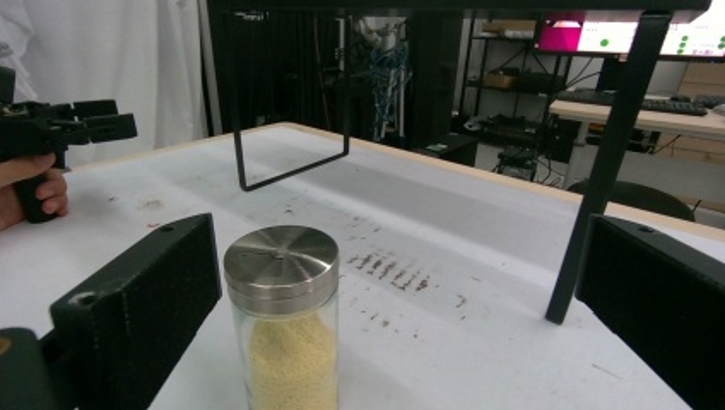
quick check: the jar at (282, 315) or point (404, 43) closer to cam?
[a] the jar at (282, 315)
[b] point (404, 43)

[a] the jar at (282, 315)

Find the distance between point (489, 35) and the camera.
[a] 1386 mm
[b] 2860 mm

[b] 2860 mm

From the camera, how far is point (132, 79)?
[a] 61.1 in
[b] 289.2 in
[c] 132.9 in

[a] 61.1 in

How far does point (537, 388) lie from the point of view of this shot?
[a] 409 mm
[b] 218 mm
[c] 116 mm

[b] 218 mm

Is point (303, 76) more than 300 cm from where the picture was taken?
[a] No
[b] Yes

[a] No

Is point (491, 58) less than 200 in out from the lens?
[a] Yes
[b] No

[a] Yes

